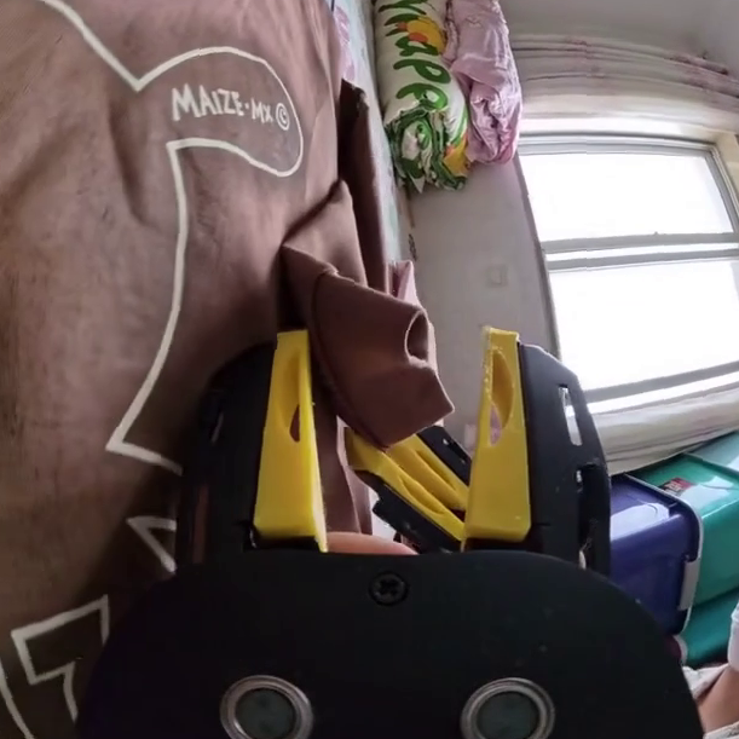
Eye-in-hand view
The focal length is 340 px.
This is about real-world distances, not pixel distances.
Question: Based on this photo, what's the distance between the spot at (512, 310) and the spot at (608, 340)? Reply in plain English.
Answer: The distance from the spot at (512, 310) to the spot at (608, 340) is 2 feet.

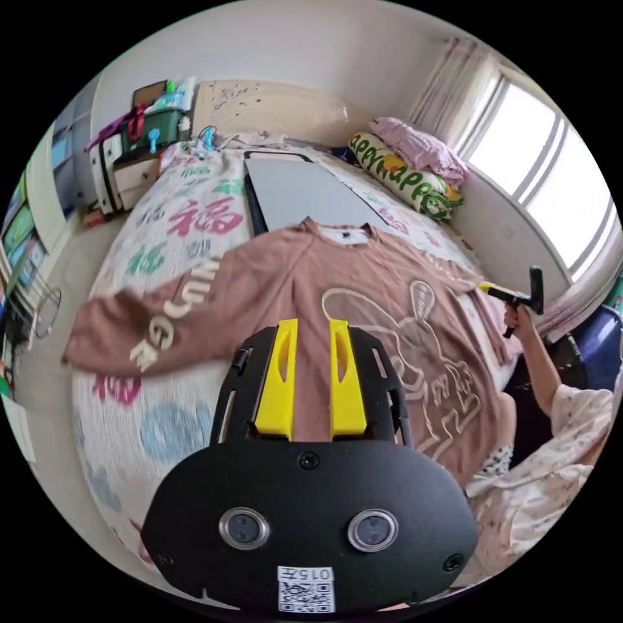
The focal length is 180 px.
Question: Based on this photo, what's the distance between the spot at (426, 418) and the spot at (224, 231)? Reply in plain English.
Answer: The distance from the spot at (426, 418) to the spot at (224, 231) is 2 feet.

